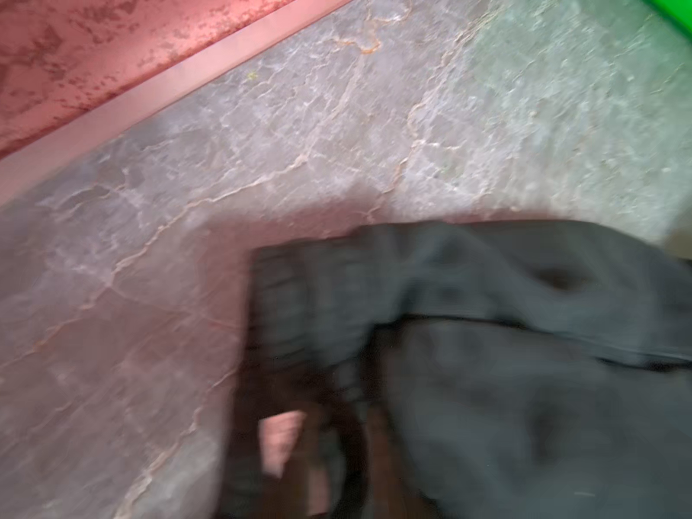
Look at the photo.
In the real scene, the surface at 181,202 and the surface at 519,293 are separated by 169 mm, point to point.
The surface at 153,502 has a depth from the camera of 117 mm.
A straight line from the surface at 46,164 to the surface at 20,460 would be 120 mm long.
